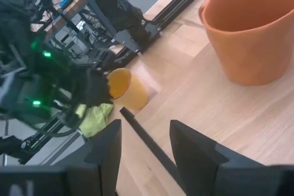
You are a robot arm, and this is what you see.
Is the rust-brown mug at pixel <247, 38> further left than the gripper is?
no

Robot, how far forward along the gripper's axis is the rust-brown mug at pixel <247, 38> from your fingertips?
about 0.07 m

